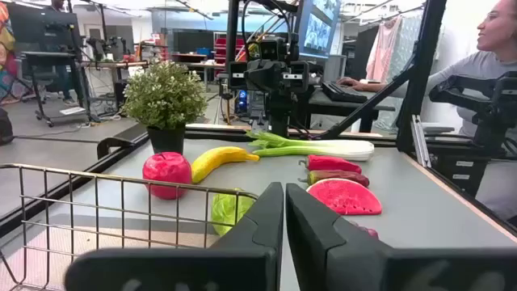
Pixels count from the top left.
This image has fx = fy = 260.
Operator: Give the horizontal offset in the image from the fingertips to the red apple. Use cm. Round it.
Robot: 14 cm to the left
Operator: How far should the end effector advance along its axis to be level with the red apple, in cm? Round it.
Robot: 24 cm
